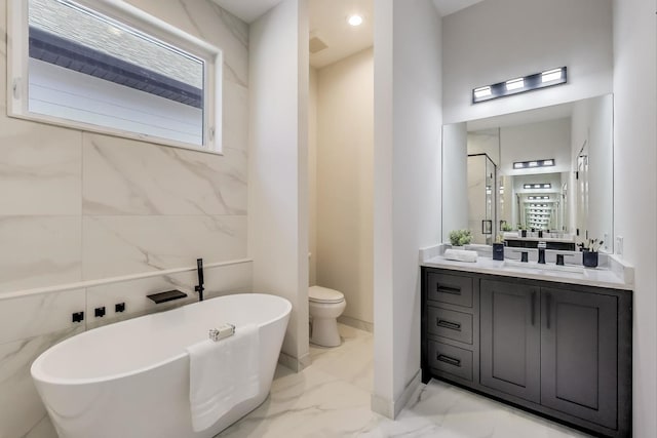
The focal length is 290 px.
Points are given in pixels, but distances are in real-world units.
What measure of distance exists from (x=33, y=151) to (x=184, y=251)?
3.54 ft

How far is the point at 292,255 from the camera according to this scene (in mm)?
2451

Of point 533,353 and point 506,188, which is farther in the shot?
point 506,188

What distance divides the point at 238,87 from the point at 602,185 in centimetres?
297

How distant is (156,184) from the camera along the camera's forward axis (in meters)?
2.19

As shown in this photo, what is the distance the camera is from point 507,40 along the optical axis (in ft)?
7.71

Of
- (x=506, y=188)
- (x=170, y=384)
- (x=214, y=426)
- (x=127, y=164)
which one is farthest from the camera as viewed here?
(x=506, y=188)

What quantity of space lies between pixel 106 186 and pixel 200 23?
1.57m

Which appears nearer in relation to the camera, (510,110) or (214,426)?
(214,426)

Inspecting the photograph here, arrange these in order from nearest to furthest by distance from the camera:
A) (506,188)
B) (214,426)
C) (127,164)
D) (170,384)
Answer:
(170,384) < (214,426) < (127,164) < (506,188)

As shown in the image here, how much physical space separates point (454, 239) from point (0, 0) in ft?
10.9

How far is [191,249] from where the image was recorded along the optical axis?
2.38 meters

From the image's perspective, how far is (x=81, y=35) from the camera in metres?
1.98

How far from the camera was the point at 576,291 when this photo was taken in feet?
5.52

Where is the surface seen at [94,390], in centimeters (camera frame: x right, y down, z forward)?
(-95, 70, 117)

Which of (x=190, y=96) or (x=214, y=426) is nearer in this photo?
(x=214, y=426)

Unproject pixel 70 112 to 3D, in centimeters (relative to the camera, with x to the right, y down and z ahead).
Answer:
(-168, -70, 189)

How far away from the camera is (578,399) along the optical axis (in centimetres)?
167

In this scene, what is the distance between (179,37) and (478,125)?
8.61 feet

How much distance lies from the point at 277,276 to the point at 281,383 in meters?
0.83

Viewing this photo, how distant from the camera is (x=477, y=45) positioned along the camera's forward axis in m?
2.47

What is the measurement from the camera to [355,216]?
10.7 ft

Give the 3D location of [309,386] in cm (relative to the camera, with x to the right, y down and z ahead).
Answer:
(-14, 125, 217)
